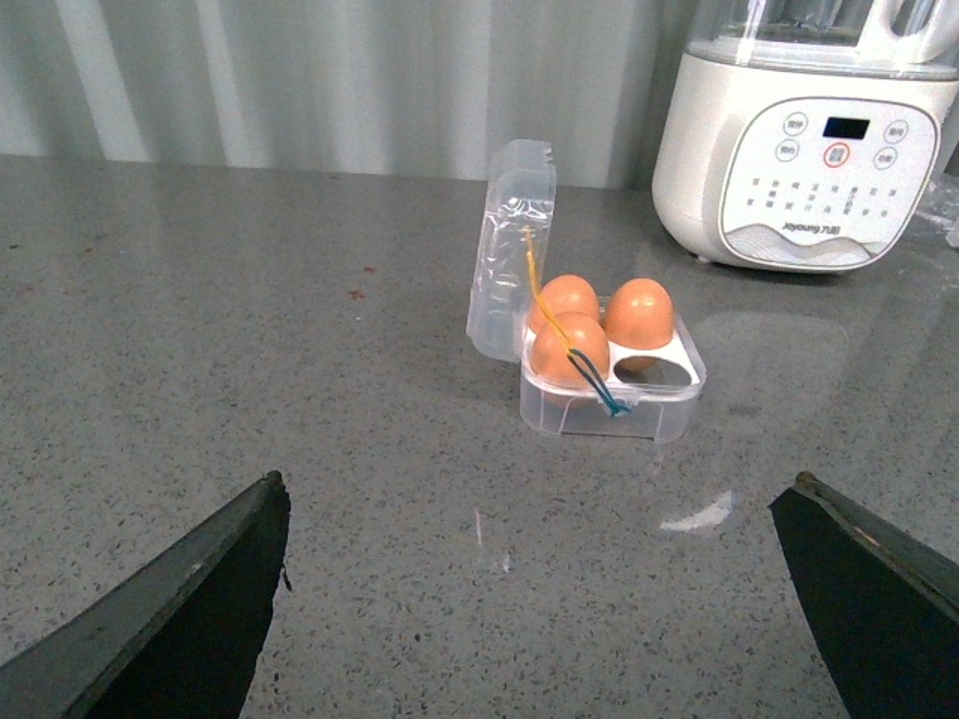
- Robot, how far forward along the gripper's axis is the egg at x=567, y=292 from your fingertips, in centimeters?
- about 24 cm
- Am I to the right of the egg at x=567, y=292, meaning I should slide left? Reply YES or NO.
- NO
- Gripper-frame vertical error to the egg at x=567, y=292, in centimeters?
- 6 cm down
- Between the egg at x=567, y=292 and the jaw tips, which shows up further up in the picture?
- the egg at x=567, y=292
